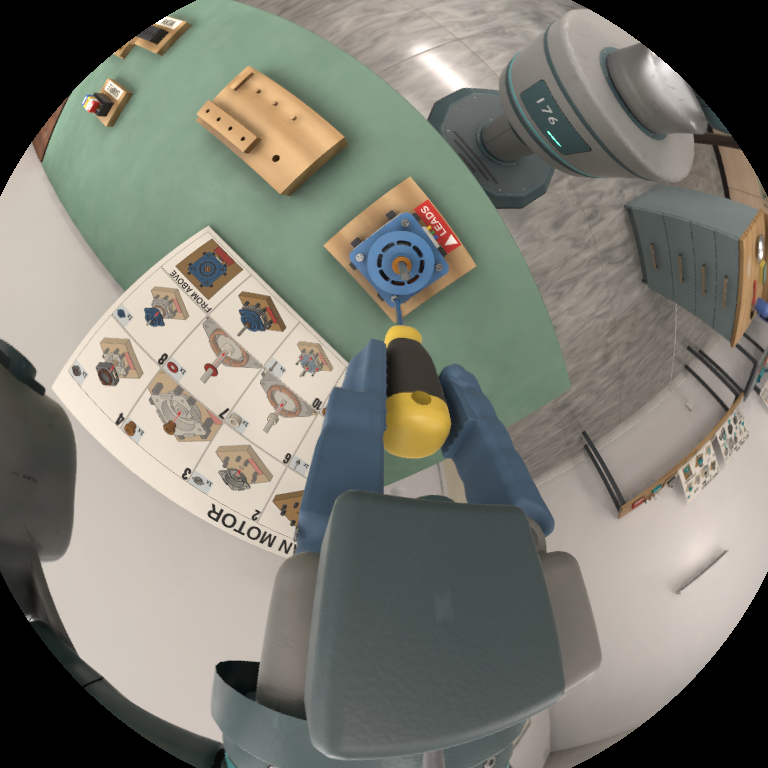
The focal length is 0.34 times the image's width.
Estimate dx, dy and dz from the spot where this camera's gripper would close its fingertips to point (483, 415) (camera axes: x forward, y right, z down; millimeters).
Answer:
(-39, 48, 25)

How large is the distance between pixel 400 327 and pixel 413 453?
9.4 centimetres

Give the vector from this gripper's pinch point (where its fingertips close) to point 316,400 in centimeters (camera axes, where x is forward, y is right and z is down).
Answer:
(20.4, -9.3, 3.4)

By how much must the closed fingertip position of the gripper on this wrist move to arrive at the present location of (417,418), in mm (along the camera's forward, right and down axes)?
(-50, 15, 24)

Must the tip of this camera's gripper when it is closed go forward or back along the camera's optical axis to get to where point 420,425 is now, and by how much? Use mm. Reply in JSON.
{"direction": "back", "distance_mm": 50}

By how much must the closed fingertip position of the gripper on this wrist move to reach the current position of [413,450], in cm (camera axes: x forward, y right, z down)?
(-4.3, 1.5, 3.9)

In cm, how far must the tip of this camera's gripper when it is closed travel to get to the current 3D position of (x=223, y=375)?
22.6

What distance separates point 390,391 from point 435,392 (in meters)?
0.02

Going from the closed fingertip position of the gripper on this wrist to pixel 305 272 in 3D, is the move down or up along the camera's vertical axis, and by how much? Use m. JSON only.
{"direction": "up", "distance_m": 0.142}

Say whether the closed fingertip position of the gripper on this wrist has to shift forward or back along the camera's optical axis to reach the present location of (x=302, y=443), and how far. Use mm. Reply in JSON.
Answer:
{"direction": "forward", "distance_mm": 179}

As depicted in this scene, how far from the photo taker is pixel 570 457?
190.6 cm

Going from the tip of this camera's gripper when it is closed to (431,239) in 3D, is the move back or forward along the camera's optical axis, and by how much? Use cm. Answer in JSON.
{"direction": "forward", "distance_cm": 9.6}

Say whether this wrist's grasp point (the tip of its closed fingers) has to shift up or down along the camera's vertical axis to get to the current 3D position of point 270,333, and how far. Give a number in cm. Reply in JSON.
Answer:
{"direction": "up", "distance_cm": 5.7}

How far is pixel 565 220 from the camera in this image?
831mm

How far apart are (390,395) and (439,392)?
23 mm

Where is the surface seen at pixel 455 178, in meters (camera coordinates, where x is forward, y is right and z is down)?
(0.242, 0.090, -0.258)

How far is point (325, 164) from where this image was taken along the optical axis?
0.23m

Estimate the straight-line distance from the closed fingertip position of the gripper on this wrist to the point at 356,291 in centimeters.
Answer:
22.4

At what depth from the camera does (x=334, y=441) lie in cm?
7.2

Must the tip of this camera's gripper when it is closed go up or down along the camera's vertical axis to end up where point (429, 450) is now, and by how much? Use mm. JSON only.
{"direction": "down", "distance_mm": 40}
